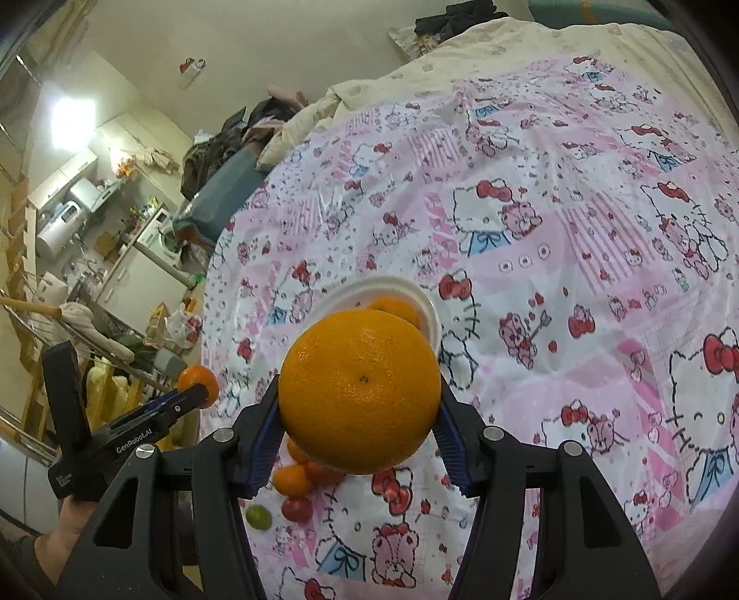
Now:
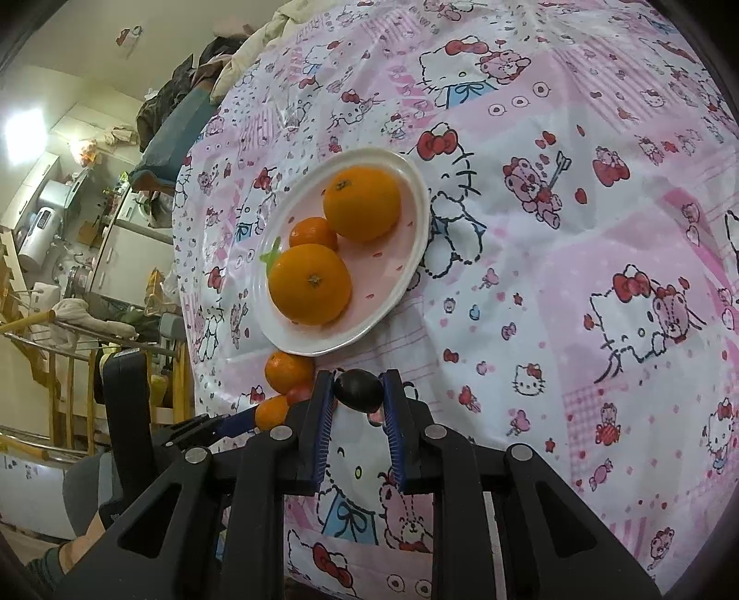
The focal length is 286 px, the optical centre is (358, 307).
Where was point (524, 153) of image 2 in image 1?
[518, 309]
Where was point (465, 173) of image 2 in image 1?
[471, 320]
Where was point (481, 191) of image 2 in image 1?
[481, 336]
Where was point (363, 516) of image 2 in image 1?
[356, 559]
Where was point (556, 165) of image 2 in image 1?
[539, 322]
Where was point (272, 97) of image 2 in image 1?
[317, 186]
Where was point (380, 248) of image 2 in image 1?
hidden
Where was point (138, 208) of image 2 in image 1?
[159, 238]
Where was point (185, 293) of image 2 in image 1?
[207, 349]
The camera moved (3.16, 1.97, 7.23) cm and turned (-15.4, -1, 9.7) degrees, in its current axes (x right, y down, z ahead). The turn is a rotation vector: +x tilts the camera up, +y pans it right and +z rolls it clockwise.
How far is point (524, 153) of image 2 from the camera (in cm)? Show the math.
In image 1: (518, 309)
Lens distortion: too large to triangulate
Depth ~ 14.8 cm
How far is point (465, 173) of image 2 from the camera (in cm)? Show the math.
In image 1: (471, 320)
Lens distortion: too large to triangulate
Depth ~ 17.5 cm
